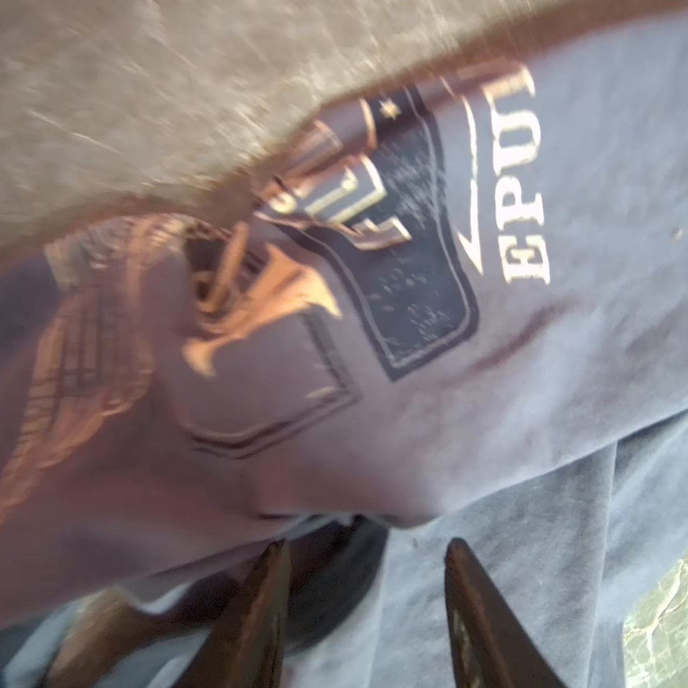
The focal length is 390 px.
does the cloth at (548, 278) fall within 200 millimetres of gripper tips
yes
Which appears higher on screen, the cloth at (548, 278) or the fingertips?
the cloth at (548, 278)
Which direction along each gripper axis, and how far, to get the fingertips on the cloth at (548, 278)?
right by 58 millimetres, up by 50 millimetres, forward by 53 millimetres
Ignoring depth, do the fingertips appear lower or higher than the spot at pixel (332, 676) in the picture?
higher
